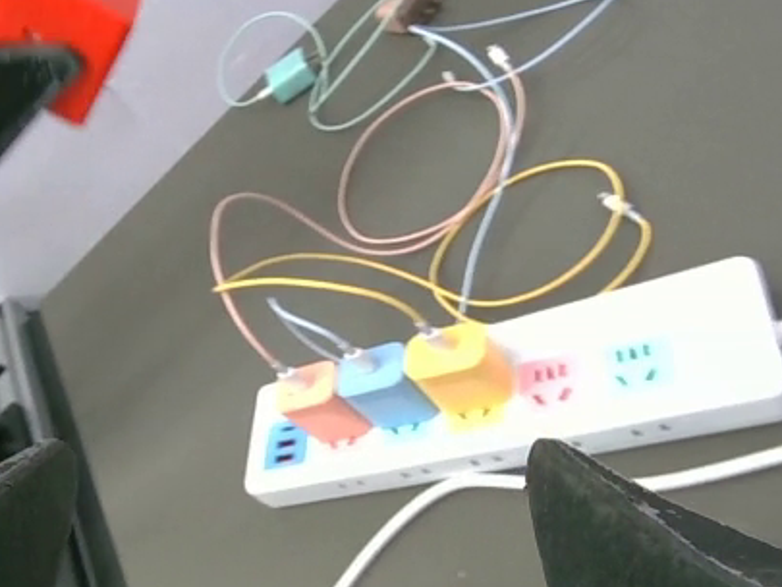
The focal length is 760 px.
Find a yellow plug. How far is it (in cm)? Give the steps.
Pixel: (454, 363)
Edges: (427, 394), (497, 346)
Apparent size = sqrt((497 - 427)**2 + (394 - 346)**2) = 85 px
Real size ~ 4.3 cm
Distance = focal length * real size / apparent size = 760 * 4.3 / 85 = 38.4 cm
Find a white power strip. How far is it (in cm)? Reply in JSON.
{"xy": [672, 358], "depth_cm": 35.4}
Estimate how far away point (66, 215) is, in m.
0.89
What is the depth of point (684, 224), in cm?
42.3
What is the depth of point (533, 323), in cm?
41.0
